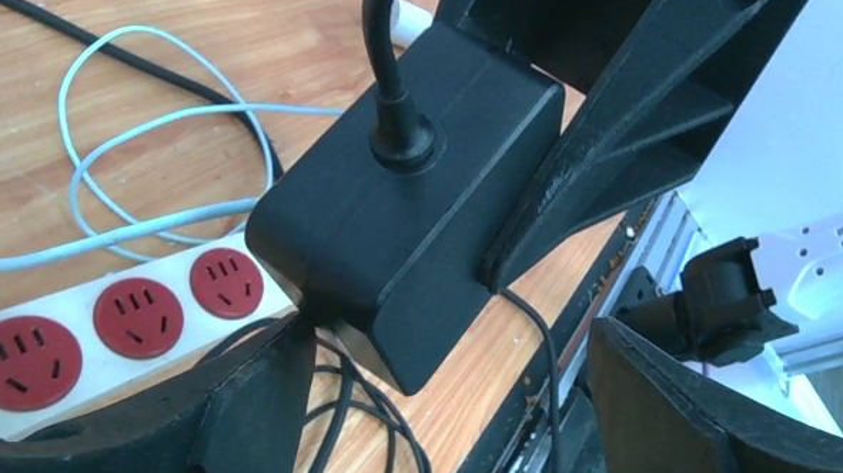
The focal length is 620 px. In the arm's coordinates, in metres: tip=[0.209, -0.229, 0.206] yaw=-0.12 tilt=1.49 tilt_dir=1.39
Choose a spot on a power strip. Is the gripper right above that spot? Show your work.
Power strip: pixel (52, 356)
Where the gripper would land: (453, 319)
Error right in the image ≈ -0.064 m
Error up in the image ≈ 0.024 m (as if seen from straight overhead; perspective puts the point's pixel below the landing spot)
Image right, in the arm's axes = (cos(yaw), sin(yaw)) = (cos(-0.12), sin(-0.12)) = (0.993, -0.120)
Image up, in the arm's axes = (-sin(yaw), cos(yaw)) = (0.120, 0.993)
Move = error right × image right + error up × image up = -0.064 × (0.993, -0.120) + 0.024 × (0.120, 0.993) = (-0.061, 0.032) m
Target = tip + move = (0.209, -0.229) + (-0.061, 0.032) = (0.148, -0.197) m
Length of the move = √((-0.061)² + 0.032²) = 0.069 m
Lined up (within 0.02 m)? 0.069 ≥ 0.02, so no
